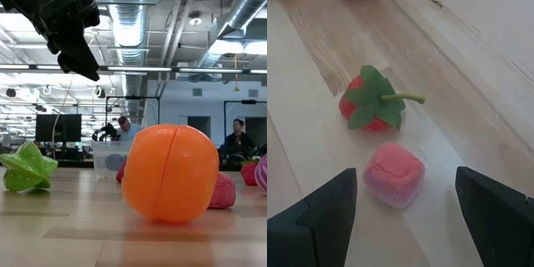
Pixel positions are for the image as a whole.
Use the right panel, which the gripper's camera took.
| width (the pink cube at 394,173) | 2.8 cm |
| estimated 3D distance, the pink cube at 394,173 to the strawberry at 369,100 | 3.9 cm |
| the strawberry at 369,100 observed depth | 12.3 cm |
